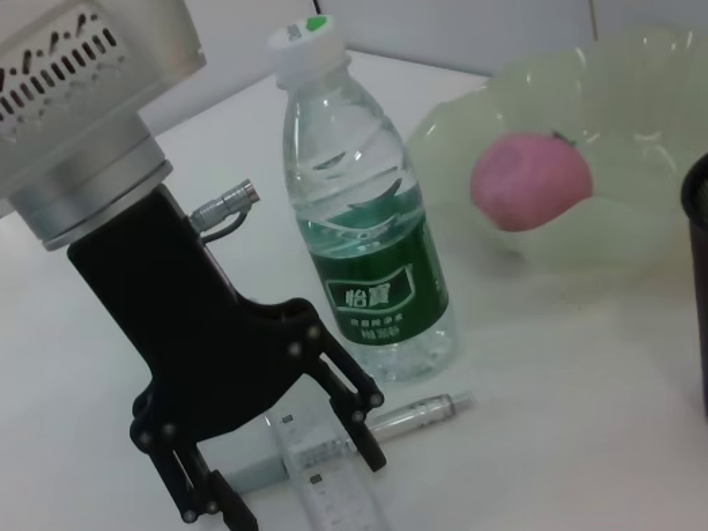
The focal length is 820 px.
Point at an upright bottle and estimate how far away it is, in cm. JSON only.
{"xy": [368, 223], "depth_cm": 36.7}
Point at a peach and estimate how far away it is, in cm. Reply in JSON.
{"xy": [530, 181], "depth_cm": 44.6}
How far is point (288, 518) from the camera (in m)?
0.374
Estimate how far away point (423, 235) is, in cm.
38.7
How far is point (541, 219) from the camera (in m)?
0.451
